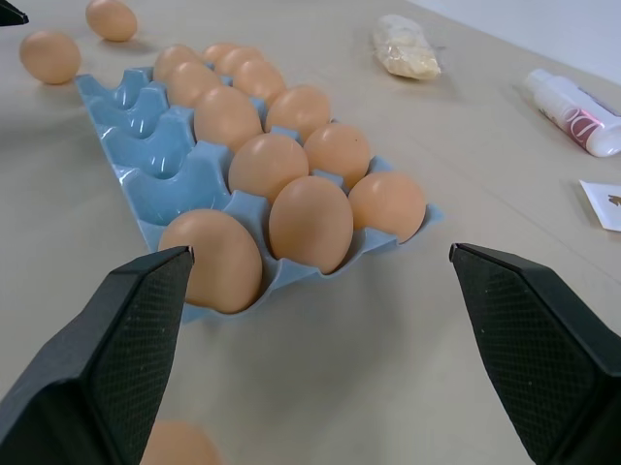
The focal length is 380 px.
What's the range from the camera to the carton at column 169, row 161?

Approximately 23.7 centimetres

From where this photo was taken, how far away is point column 552, row 120?

Approximately 39.8 centimetres

Guess how far point column 124, row 113 is from the lens.

Approximately 26.5 centimetres

Point column 435, row 81 — depth?

Approximately 44.8 centimetres

Could you estimate how far point column 576, row 329 is from the camera?

Approximately 6.1 centimetres

Which of these two is further from the camera: point column 270, row 100, point column 288, row 220?

Point column 270, row 100

